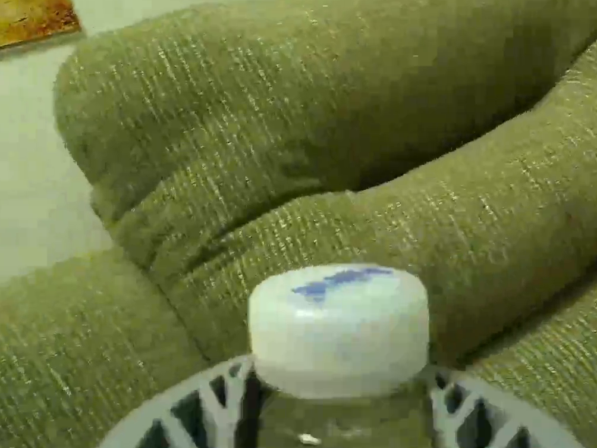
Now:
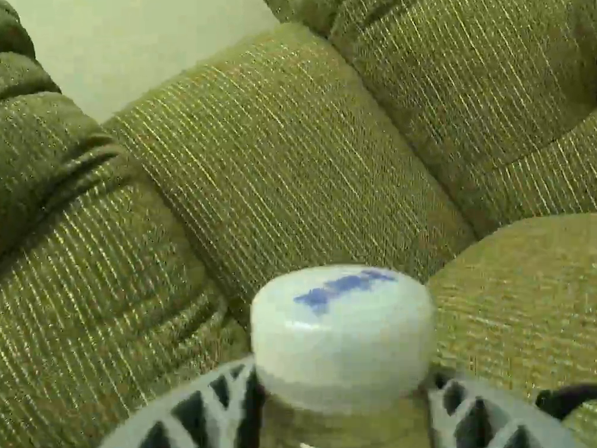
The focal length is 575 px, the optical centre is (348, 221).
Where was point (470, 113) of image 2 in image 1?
hidden
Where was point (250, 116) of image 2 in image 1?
[29, 379]
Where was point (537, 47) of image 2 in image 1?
hidden
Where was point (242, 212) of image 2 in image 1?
out of view
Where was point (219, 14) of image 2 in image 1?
[42, 219]
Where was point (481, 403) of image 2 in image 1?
on the gripper
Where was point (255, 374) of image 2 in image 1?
on the gripper
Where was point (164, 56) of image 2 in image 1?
out of view
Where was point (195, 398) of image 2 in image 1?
on the gripper
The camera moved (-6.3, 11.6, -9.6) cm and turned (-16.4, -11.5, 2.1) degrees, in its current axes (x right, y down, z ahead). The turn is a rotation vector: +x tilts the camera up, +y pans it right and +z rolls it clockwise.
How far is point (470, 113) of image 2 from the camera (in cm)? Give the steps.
In image 1: hidden, so can't triangulate
Estimated depth: about 62.3 cm
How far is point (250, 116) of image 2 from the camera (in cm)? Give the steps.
In image 1: (29, 379)
Lens distortion: too large to triangulate
Estimated depth: about 64.2 cm
